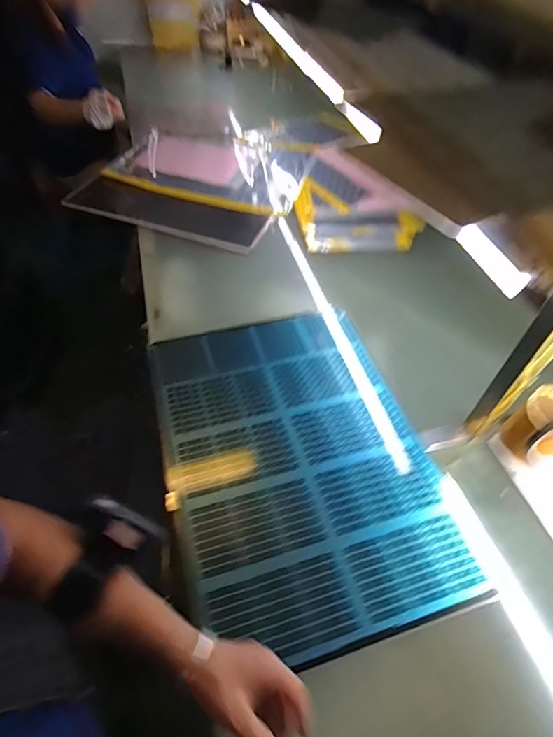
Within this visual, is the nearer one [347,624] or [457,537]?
[347,624]

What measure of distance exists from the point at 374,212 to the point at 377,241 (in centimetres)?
11.9

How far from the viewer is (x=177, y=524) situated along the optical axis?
1.968ft

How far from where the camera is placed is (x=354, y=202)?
116.3 cm

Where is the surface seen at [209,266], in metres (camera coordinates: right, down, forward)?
(-0.167, -0.256, 1.075)

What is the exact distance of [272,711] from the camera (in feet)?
1.32

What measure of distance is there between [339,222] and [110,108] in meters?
0.66

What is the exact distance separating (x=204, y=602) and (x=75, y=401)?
0.89 m

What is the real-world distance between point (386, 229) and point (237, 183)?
42.8cm

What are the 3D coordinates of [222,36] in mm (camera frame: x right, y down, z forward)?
(-244, -1497, 1940)

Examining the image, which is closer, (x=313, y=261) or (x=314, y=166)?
(x=313, y=261)

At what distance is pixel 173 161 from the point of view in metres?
1.37

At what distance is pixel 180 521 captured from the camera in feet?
1.98

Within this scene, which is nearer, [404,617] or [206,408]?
[404,617]

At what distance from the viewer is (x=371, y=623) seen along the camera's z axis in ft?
1.74

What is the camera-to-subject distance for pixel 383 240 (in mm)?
1075

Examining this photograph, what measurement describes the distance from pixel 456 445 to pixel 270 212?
0.76 m

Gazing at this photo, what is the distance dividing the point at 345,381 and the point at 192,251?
0.53 m

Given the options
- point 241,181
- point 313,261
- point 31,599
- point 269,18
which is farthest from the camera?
point 269,18

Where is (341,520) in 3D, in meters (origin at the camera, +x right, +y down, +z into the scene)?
(0.092, 0.215, 0.609)

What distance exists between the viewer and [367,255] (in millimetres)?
1059

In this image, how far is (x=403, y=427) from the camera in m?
0.72

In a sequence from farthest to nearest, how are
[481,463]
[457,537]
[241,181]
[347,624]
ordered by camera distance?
[241,181] → [481,463] → [457,537] → [347,624]
